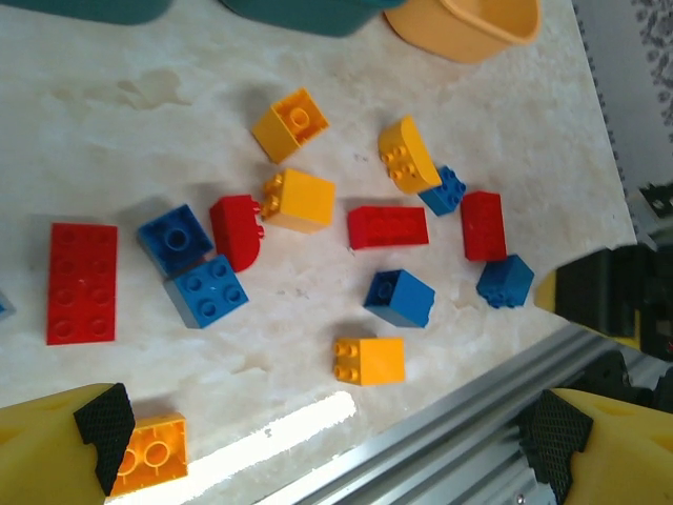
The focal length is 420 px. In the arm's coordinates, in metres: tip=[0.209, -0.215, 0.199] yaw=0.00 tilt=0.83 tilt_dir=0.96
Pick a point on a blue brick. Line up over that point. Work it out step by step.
Blue brick: at (400, 297)
Going straight down, the gripper lands at: (169, 362)
Gap right in the image ≈ 0.152 m
Gap up in the image ≈ 0.045 m
Image right, in the arm's axes = (cos(yaw), sin(yaw)) = (cos(0.00), sin(0.00)) = (1.000, 0.000)
Image up, in the arm's axes = (-sin(yaw), cos(yaw)) = (0.000, 1.000)
Move = gap right * image right + gap up * image up = 0.152 * (1.000, 0.000) + 0.045 * (0.000, 1.000) = (0.152, 0.045) m
Target = tip + move = (0.209, -0.215) + (0.152, 0.045) = (0.361, -0.170) m
Length of the move = sqrt(0.152^2 + 0.045^2) = 0.159 m
Lined up before moving (within 0.02 m)? 0.159 >= 0.02, so no
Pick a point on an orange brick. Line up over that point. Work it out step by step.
Orange brick: at (369, 361)
Going straight down, the gripper lands at: (169, 362)
Gap right in the image ≈ 0.125 m
Gap up in the image ≈ -0.001 m
Image right, in the arm's axes = (cos(yaw), sin(yaw)) = (cos(0.00), sin(0.00)) = (1.000, 0.000)
Image up, in the arm's axes = (-sin(yaw), cos(yaw)) = (0.000, 1.000)
Move = gap right * image right + gap up * image up = 0.125 * (1.000, 0.000) + (-0.001) * (0.000, 1.000) = (0.125, -0.001) m
Target = tip + move = (0.209, -0.215) + (0.125, -0.001) = (0.334, -0.216) m
Length of the move = sqrt(0.125^2 + (-0.001)^2) = 0.125 m
Lined up before moving (within 0.02 m)? 0.125 >= 0.02, so no
